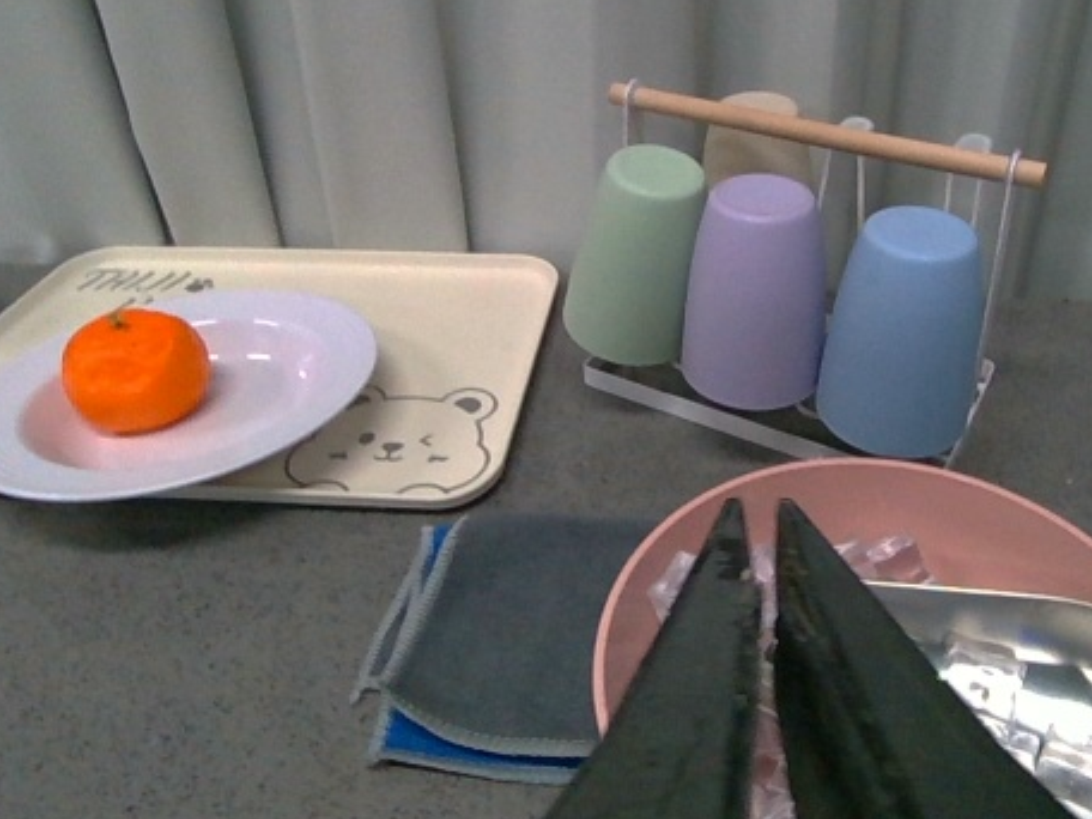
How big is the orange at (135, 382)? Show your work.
Real span: about 7.2 cm
Edge pixels: (135, 310), (135, 432)
Span in pixels = 432 - 310 = 122 px
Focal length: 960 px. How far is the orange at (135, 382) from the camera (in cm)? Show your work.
Depth = focal length * real span / span in pixels = 960 * 7.2 / 122 = 56.7 cm
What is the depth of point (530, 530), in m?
0.47
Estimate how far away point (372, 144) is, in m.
0.68
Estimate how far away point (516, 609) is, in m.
0.44
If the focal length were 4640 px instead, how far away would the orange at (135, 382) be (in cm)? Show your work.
Depth = focal length * real span / span in pixels = 4640 * 7.2 / 122 = 273.8 cm
